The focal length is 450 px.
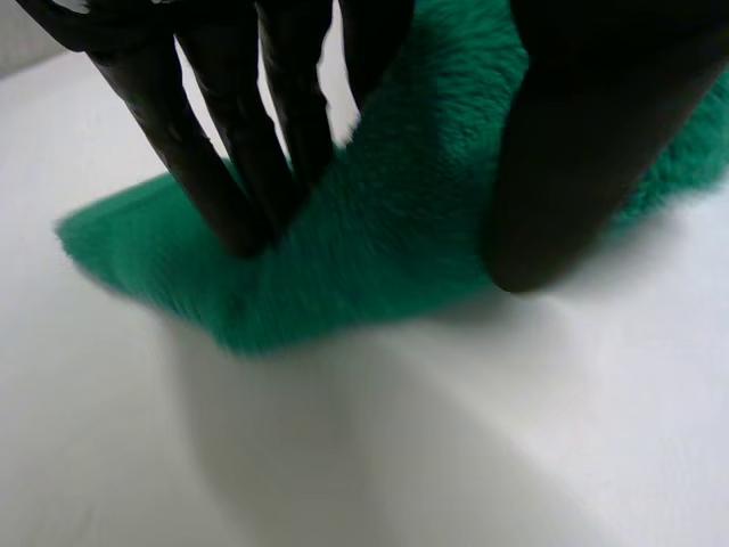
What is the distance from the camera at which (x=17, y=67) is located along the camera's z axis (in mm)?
487

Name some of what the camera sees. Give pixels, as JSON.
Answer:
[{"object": "towel", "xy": [399, 227]}]
